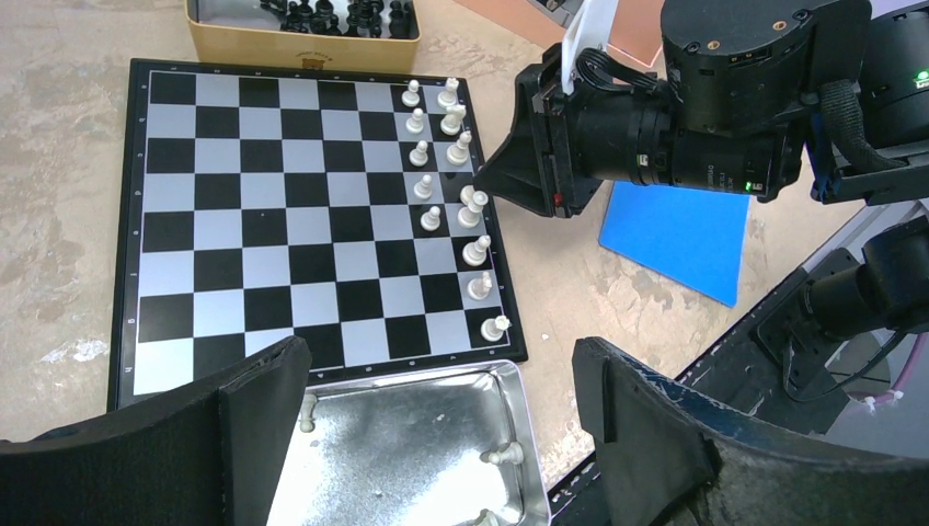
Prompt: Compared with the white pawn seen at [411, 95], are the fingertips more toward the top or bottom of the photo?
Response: bottom

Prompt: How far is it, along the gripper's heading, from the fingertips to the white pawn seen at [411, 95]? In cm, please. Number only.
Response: 32.1

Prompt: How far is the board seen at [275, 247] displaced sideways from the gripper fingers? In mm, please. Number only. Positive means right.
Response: -138

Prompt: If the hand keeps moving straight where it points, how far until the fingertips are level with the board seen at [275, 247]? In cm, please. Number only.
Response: 16.5

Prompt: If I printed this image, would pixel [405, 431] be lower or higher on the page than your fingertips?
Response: lower

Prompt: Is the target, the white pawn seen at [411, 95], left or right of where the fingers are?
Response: left

